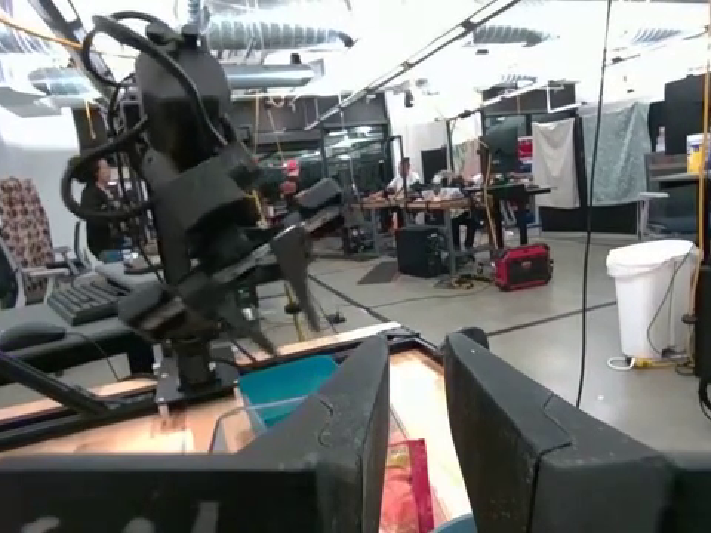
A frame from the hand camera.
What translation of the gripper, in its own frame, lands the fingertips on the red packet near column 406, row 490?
right: 9 mm, down: 192 mm and forward: 150 mm
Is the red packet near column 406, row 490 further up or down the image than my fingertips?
down
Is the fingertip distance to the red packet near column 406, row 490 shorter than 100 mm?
no
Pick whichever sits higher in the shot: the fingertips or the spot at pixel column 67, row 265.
the spot at pixel column 67, row 265
